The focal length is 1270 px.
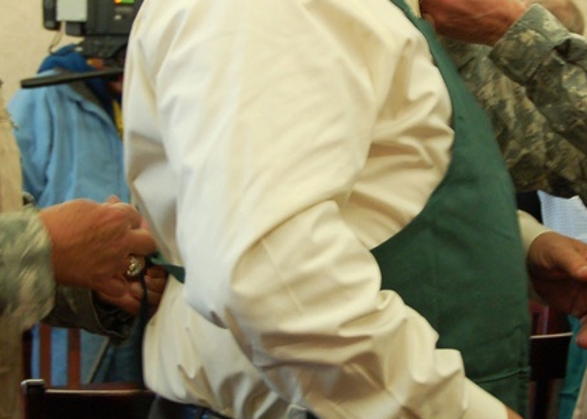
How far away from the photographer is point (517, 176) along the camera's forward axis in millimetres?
1849

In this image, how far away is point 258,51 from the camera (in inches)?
47.2

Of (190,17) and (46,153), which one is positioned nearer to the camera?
(190,17)

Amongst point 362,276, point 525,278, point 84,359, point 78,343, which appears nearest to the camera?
point 362,276

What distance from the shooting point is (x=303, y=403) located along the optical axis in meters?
1.25

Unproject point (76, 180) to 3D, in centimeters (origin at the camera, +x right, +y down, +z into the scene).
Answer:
(-62, -8, 363)

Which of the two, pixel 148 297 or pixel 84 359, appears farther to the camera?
pixel 84 359

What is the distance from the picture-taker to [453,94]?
1383 mm

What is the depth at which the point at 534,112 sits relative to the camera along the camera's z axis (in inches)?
70.9

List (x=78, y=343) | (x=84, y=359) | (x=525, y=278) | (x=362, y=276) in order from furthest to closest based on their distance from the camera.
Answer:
(x=84, y=359) → (x=78, y=343) → (x=525, y=278) → (x=362, y=276)

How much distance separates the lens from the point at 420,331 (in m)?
1.24

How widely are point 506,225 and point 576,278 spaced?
0.24 metres

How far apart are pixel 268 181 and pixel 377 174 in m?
0.20

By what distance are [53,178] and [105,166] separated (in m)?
0.15

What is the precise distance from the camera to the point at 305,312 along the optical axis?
117 cm

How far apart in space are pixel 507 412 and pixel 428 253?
0.18 metres

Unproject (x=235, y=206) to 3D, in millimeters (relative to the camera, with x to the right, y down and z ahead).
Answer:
(-53, -3, 1161)

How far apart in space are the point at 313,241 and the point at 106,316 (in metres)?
0.74

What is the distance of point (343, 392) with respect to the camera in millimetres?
1220

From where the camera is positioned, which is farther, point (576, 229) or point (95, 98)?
point (95, 98)

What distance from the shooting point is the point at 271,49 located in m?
1.20

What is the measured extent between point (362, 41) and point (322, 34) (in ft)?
0.21

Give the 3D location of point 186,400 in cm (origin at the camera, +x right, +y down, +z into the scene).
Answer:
(-12, 21, 143)
